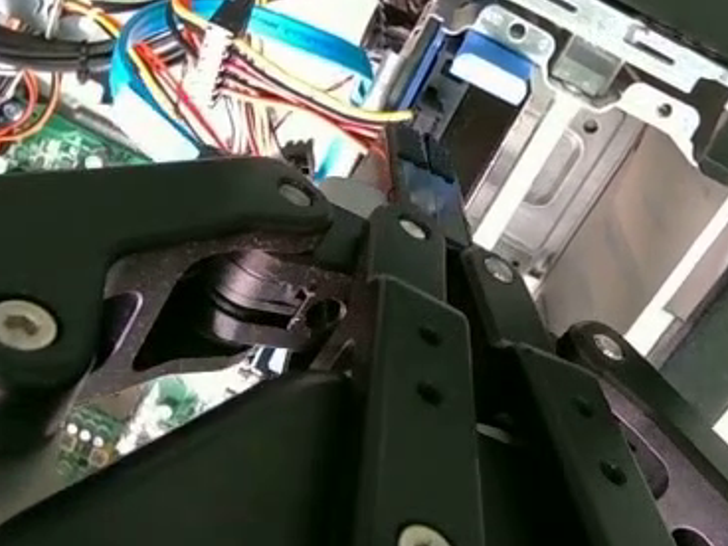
(1) depth of the spot at pixel [121, 297]
Solution: 3.8 inches
(2) distance from camera to the spot at pixel [531, 147]?
Solution: 7.0 inches
(3) What's the distance to the spot at pixel [321, 95] from the camera position?
Solution: 6.9 inches
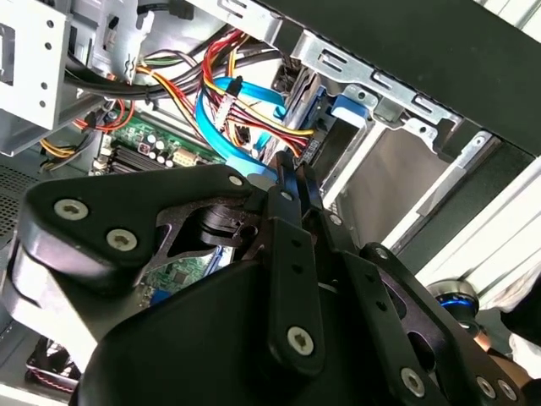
(4) depth of the spot at pixel [361, 108]
Solution: 6.4 inches
(5) distance from camera to the spot at pixel [308, 249]?
Solution: 3.7 inches
(6) What's the distance to the spot at pixel [415, 106] from the camera position?
Solution: 6.0 inches
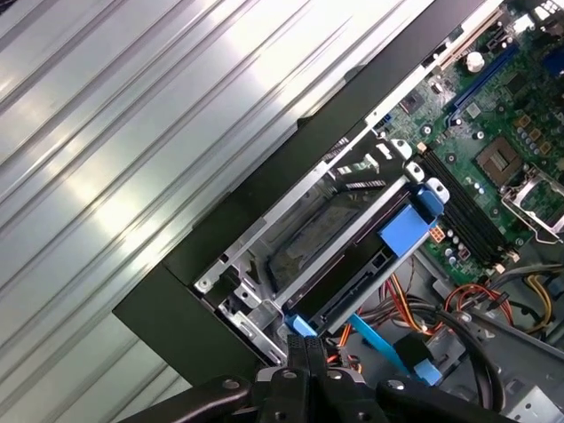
(7) depth of the spot at pixel [429, 39]
Solution: 7.5 inches
(8) distance from camera to the spot at pixel [472, 319]?
Solution: 13.5 inches
(9) What's the distance to the spot at pixel [83, 186] from the camera position?
Solution: 13.3 inches
